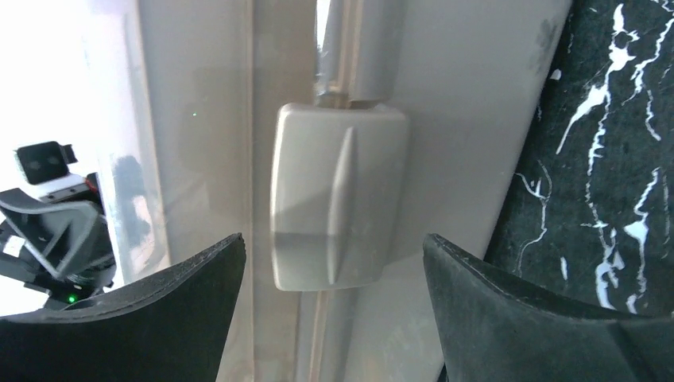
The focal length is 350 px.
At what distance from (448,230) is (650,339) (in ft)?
0.46

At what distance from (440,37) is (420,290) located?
13.4cm

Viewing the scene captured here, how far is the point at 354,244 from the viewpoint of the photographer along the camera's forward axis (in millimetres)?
158

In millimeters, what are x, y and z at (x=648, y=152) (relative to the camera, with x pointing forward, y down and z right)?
(130, -16, 119)

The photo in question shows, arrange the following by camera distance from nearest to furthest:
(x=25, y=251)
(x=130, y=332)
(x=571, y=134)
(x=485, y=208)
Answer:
1. (x=130, y=332)
2. (x=571, y=134)
3. (x=485, y=208)
4. (x=25, y=251)

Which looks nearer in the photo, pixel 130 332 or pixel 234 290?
pixel 130 332

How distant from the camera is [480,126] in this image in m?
0.16

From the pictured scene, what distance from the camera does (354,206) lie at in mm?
148

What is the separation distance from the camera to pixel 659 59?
12.7cm

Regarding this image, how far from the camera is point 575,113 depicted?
160 millimetres

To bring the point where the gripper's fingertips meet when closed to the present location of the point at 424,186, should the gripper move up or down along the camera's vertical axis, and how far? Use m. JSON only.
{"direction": "up", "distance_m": 0.023}

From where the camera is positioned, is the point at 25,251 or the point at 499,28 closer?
the point at 499,28

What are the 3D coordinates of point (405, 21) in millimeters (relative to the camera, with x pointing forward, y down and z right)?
(129, -65, 26)

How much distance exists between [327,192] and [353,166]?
1.5 cm

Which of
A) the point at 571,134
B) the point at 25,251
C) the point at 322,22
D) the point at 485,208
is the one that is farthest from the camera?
the point at 25,251

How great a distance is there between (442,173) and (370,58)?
0.07 m

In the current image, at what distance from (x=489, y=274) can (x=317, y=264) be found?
8.2 cm

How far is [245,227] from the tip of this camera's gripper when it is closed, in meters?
0.04

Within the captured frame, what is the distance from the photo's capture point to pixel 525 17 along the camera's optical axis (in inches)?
5.65

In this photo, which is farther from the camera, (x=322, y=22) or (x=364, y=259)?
(x=364, y=259)

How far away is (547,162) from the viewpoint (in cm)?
17.7

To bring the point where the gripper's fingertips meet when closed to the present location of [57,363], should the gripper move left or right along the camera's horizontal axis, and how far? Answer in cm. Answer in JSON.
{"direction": "left", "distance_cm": 4.2}

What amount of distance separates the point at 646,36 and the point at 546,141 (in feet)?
0.19

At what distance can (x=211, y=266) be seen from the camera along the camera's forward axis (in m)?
0.11

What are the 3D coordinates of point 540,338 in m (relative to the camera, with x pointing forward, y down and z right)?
(0.062, 0.026, 0.037)

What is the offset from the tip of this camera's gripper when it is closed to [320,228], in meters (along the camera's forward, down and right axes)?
(0.001, -0.004, -0.005)

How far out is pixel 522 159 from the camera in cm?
19.4
